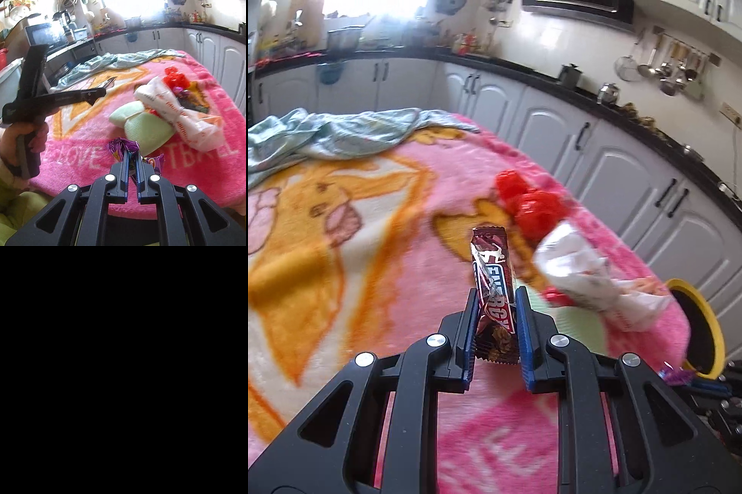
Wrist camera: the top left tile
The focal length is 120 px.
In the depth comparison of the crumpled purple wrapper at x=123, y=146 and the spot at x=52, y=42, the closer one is the crumpled purple wrapper at x=123, y=146.
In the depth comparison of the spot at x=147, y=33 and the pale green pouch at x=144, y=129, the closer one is the pale green pouch at x=144, y=129.
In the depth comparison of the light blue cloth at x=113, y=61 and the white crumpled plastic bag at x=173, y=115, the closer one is the white crumpled plastic bag.
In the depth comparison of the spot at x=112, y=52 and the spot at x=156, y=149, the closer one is the spot at x=156, y=149.
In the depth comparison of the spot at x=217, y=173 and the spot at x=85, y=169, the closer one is the spot at x=217, y=173.
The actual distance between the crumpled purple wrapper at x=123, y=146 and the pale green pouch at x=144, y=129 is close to eighty-nine millimetres.
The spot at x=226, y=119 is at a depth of one hundred ninety-eight millimetres.
